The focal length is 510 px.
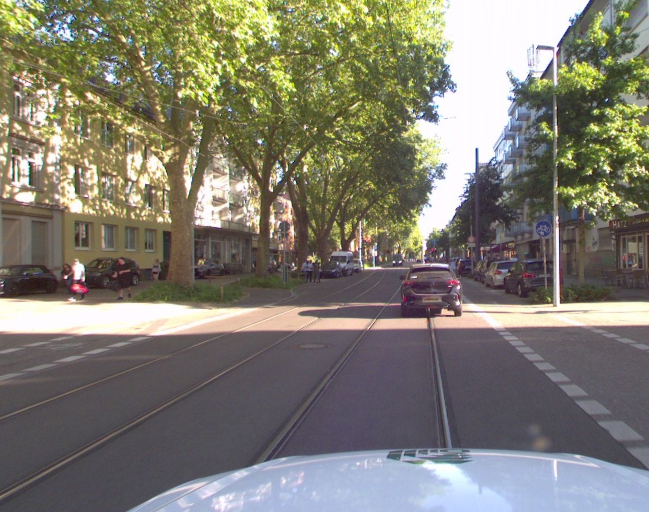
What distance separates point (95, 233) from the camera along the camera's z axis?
36.1 m

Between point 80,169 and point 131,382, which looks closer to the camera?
point 131,382

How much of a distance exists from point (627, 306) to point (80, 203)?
31.9m

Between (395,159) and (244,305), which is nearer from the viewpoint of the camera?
(244,305)

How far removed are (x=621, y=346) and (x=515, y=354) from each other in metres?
1.87

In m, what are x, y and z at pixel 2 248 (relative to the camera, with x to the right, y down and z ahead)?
(-15.80, -0.35, 29.57)

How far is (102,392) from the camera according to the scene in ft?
22.4

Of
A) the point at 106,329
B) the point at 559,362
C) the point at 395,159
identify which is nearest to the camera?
the point at 559,362

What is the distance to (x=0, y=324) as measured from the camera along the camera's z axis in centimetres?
1620

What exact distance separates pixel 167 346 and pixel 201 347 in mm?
813

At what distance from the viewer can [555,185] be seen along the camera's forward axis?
1577cm

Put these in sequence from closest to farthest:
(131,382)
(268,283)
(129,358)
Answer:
(131,382), (129,358), (268,283)

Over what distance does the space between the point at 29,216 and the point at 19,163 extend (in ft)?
9.23

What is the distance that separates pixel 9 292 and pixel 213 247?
3067cm

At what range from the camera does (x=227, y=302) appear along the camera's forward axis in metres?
22.2

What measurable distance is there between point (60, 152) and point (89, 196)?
11.5 feet

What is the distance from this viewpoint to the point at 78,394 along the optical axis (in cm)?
689

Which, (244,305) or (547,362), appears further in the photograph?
(244,305)

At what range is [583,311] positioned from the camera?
1349 centimetres

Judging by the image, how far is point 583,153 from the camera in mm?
15597

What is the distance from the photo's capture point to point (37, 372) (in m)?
8.66

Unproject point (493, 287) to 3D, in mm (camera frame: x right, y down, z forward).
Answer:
(9136, 1643, 25695)

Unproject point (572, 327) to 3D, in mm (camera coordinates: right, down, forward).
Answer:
(5470, 1551, 10252)
